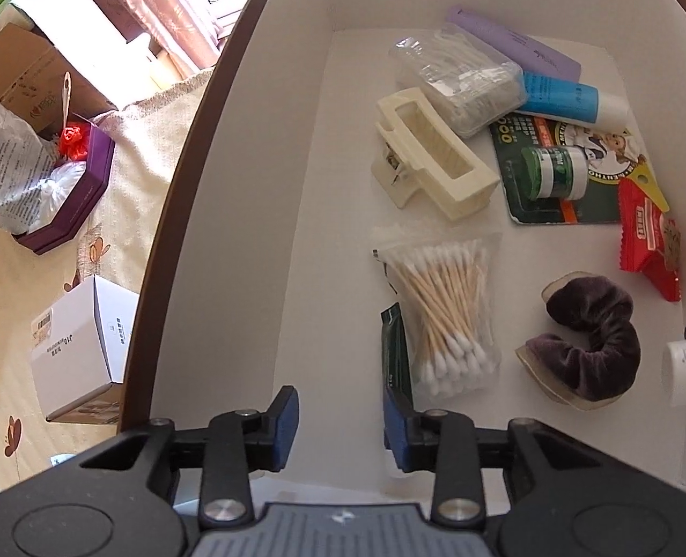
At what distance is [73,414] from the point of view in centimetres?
36.1

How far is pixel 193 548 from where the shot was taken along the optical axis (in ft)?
0.161

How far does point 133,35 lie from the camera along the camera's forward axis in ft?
3.450

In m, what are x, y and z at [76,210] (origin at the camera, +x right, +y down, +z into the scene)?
(-0.522, -0.139, 0.652)

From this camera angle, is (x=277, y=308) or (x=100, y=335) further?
(x=100, y=335)

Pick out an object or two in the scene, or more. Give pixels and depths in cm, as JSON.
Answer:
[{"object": "small white cardboard carton", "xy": [78, 347], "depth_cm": 35.7}, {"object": "hexagonal purple gift box", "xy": [78, 192], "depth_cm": 63.8}]

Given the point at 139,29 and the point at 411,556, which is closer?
the point at 411,556

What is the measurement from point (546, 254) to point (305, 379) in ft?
0.496

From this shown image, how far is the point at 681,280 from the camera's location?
17.5cm

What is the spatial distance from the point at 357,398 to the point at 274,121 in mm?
148

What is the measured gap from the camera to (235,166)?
6.06 inches

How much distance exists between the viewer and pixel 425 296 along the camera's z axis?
192 mm

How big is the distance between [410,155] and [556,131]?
11.5 centimetres

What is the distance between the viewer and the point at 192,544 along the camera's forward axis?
0.050 metres

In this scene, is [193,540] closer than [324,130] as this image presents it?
Yes

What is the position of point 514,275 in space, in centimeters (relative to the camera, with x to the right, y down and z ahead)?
(9.4, -0.2, 20.5)

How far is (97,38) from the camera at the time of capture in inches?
30.89

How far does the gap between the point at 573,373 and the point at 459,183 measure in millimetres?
111
